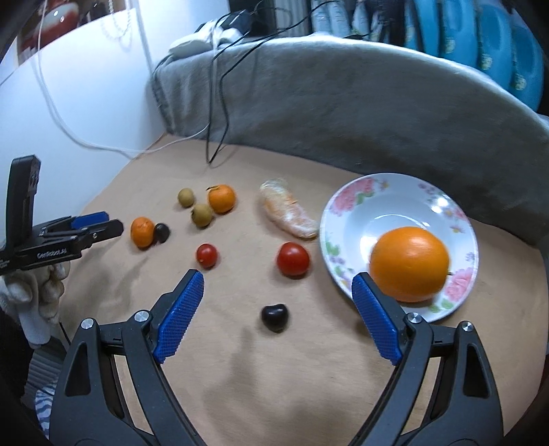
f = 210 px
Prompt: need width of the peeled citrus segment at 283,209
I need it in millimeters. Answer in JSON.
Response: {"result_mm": 36}

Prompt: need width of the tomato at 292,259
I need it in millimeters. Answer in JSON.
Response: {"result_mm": 31}

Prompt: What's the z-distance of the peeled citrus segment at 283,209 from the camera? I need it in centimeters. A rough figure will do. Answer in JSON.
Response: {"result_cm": 23}

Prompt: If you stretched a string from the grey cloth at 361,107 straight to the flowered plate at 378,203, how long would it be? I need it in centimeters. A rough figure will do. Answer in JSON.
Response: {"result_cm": 12}

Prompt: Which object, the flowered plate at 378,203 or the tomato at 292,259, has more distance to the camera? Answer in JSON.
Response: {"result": "flowered plate"}

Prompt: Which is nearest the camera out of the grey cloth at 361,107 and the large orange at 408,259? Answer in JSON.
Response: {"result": "large orange"}

